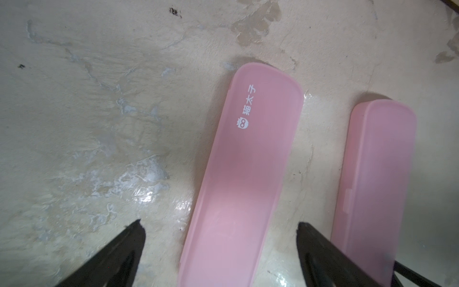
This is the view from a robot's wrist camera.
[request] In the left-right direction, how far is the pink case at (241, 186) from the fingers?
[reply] 1.6 cm right, approximately.
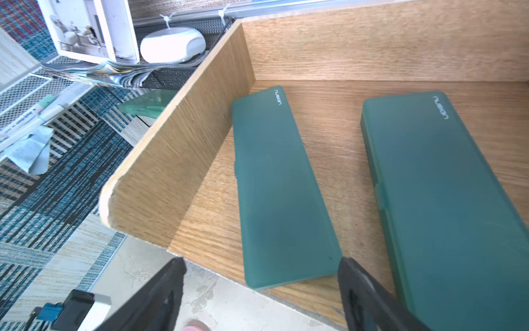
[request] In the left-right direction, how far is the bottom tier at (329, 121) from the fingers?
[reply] 7.9 cm right, approximately.
